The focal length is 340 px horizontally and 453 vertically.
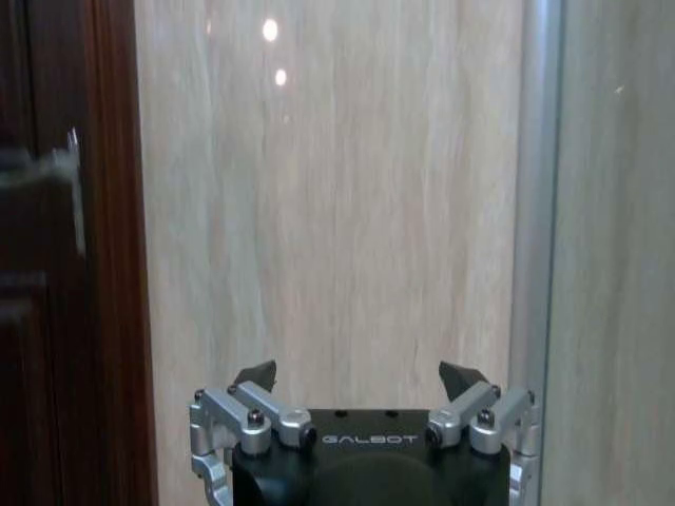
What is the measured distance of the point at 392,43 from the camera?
509 millimetres

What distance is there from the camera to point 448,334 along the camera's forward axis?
0.548 m

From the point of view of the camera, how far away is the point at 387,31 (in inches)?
20.00

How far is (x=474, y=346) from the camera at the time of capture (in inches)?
21.63

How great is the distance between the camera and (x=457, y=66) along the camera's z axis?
0.513 metres
